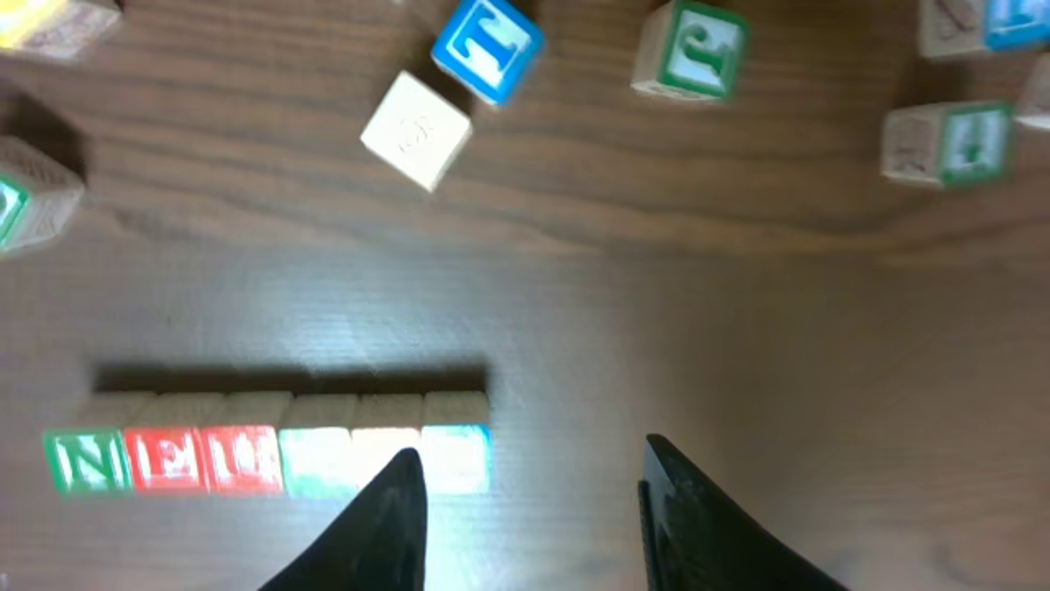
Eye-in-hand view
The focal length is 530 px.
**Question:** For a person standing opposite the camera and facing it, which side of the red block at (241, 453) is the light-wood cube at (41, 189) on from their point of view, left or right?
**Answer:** right

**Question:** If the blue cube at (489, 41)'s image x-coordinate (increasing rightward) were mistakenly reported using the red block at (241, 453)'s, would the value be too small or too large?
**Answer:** too small

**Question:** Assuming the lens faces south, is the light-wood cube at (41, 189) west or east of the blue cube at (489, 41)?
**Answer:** east

